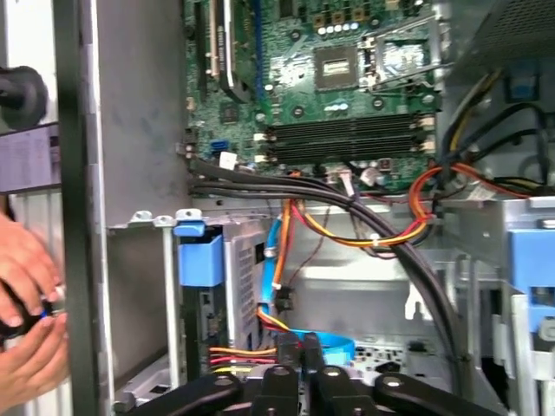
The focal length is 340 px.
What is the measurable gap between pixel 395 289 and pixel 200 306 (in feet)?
0.655

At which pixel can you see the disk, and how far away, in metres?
[200,261], 0.210 metres

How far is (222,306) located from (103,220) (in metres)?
0.094

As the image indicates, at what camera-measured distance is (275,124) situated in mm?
341

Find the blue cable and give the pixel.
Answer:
(324, 340)

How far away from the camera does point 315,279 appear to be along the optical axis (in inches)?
13.82

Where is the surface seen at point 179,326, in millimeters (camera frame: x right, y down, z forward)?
(-64, 74, 221)

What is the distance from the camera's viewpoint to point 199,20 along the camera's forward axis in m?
0.355

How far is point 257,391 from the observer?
0.355 ft

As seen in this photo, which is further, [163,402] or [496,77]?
[496,77]

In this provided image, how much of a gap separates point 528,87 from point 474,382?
9.74 inches

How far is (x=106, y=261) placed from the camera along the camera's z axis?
0.711ft

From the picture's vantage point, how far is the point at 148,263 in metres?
0.298

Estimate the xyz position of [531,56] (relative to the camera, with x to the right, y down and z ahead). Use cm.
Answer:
(19.0, -11.6, 25.4)

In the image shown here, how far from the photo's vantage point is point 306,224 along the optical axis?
27.1 cm

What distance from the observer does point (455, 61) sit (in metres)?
0.263

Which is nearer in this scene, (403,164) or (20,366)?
(403,164)

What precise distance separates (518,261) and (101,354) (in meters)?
0.241

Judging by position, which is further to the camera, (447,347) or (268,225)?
(268,225)
